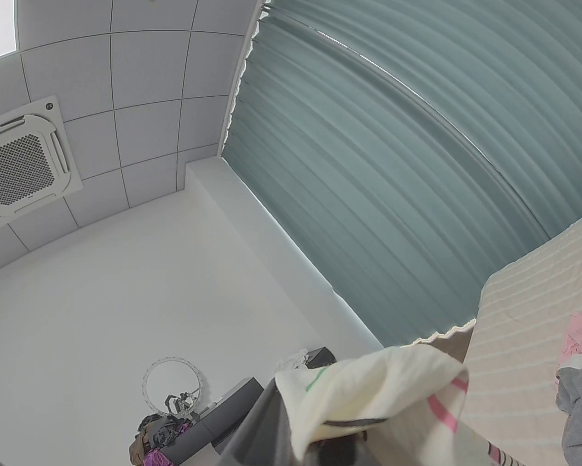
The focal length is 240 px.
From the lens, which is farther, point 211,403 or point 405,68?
point 211,403

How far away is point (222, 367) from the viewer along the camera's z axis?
1789mm

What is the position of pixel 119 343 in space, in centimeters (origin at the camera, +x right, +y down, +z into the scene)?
(-144.0, 89.9, 157.7)

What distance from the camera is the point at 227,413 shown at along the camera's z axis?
133.1 centimetres

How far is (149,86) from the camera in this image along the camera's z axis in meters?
1.557

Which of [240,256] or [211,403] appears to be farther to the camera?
[240,256]

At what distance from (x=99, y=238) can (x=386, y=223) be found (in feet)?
8.830

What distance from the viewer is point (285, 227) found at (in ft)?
8.022

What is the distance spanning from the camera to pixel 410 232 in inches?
60.29

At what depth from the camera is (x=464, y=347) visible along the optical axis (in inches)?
50.05

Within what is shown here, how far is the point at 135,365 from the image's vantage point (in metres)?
1.532

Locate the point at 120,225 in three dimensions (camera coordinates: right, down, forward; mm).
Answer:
(-1822, -105, 2200)

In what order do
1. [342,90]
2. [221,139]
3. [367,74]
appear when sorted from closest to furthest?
[367,74] → [342,90] → [221,139]

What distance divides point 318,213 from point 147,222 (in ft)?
5.958

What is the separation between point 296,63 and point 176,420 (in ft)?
9.223

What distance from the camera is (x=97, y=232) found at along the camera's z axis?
6.736ft

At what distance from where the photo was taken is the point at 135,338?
1.659 meters

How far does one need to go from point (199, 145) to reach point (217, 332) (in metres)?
1.952

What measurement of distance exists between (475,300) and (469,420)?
120.7 cm

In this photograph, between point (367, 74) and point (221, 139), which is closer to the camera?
point (367, 74)

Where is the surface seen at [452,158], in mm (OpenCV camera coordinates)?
(916, -439, 1175)

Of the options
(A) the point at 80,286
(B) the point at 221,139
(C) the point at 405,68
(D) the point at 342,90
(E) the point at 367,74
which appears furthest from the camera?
(B) the point at 221,139

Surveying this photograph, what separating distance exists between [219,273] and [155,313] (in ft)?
2.364
